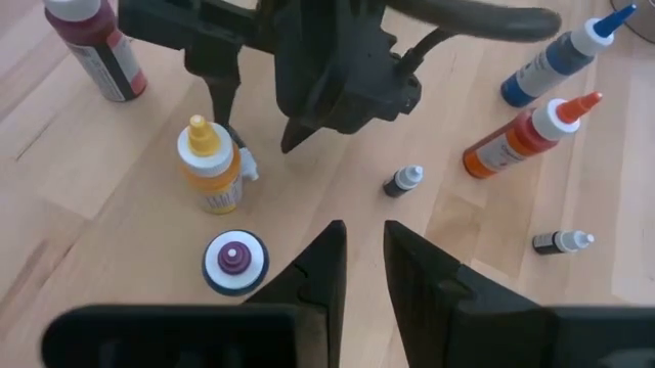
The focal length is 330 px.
To grab the small dark bottle at (405, 179), do I steer left or right?
Right
In the camera on the hand, the cap at (206, 149) is how much up or down from the gripper center line, in centimeters?
1.4 cm up
Along the approach axis, how far is the cap at (206, 149) ahead of the jaws, in centimeters?
About 6.1 cm
What's the forward offset of the small dark bottle at (405, 179) from the fingertips along the tool axis, in centimeters?
About 14.7 cm
Give the lateral move that would center the gripper on the cap at (206, 149). (Unit: centimeters)
6.9 cm to the left
